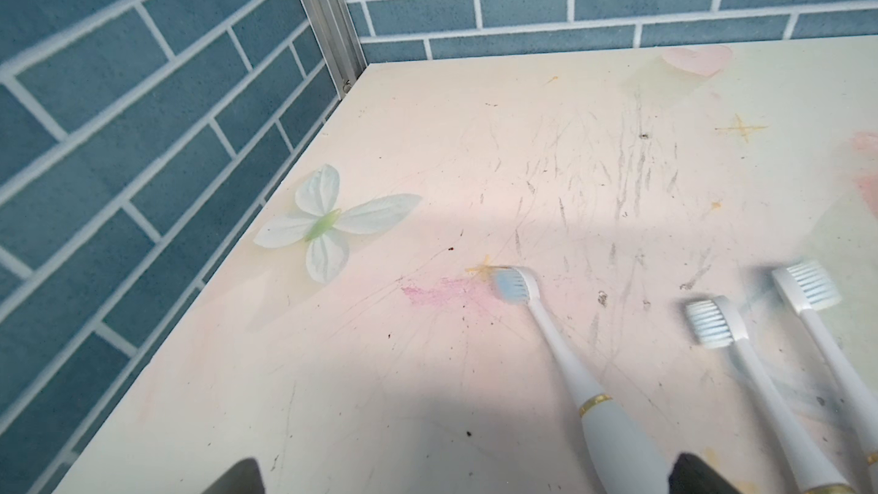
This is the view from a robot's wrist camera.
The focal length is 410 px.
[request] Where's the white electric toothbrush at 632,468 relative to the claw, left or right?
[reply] right
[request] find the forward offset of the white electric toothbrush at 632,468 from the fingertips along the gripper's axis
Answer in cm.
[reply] 4.0
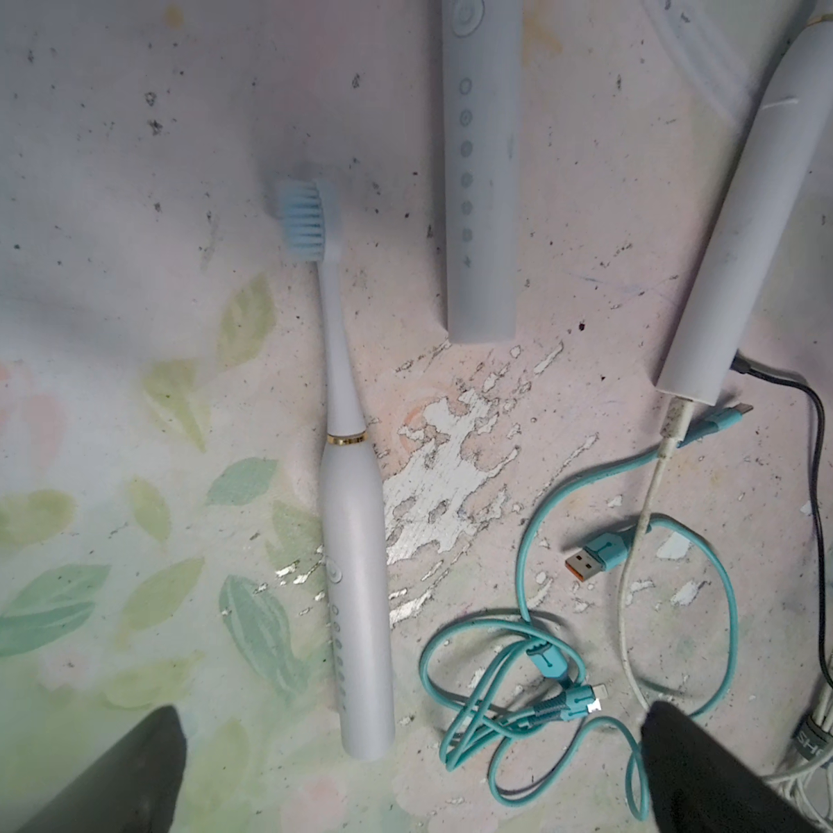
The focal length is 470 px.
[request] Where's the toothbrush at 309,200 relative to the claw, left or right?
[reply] left
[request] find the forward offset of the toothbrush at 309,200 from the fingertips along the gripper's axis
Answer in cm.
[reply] 9.0
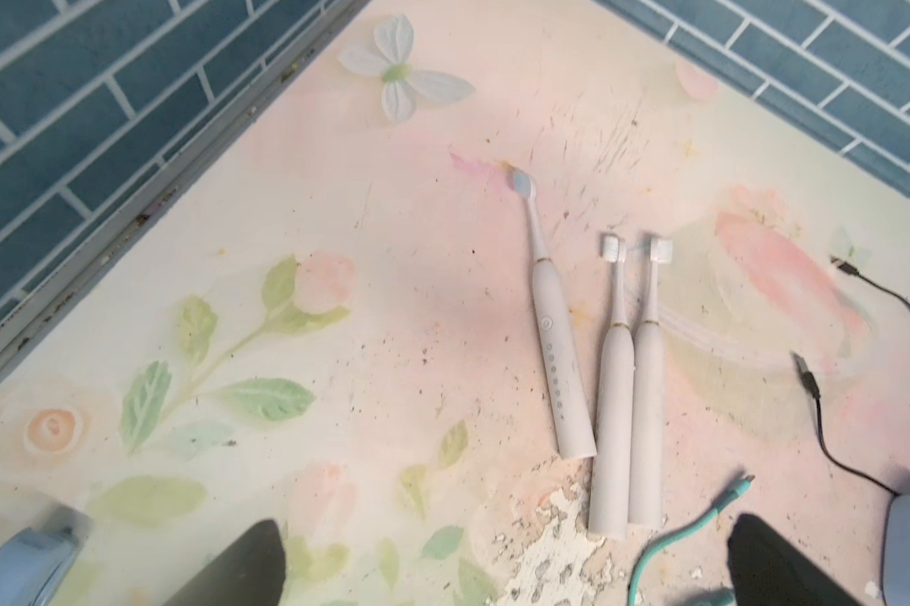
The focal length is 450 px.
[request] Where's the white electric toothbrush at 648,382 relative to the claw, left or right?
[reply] right
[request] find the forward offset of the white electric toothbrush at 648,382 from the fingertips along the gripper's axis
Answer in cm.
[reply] 20.0
